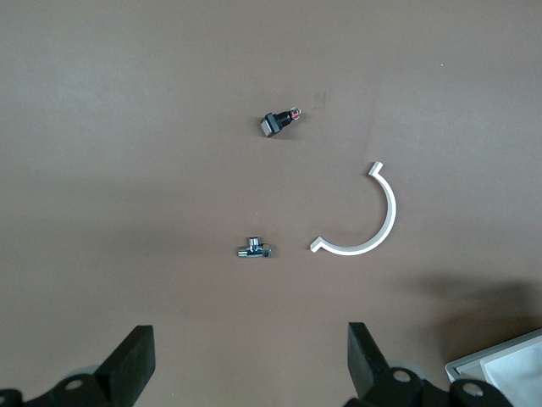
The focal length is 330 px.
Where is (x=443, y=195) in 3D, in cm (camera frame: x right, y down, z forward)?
(30.4, -2.1, 58.6)

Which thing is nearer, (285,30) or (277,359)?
(285,30)

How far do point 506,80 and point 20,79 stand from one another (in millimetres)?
826

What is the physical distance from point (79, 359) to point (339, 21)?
79.0 cm

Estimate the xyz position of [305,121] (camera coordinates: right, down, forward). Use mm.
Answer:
(55, -147, 565)

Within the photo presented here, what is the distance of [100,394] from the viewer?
0.099 metres

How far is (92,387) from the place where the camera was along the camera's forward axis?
0.102 metres

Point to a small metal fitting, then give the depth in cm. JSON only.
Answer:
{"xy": [255, 249], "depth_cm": 58.6}

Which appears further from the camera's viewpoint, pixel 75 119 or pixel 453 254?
pixel 453 254

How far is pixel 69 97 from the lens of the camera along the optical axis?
560 mm

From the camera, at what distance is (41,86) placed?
0.557m

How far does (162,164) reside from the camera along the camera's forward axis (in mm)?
579

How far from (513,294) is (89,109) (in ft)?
2.773

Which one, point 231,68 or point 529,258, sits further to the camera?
point 529,258

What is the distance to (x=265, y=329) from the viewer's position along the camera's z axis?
633mm

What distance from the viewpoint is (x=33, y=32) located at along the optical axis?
543 mm

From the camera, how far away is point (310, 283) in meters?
0.616

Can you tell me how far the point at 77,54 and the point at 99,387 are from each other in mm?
610
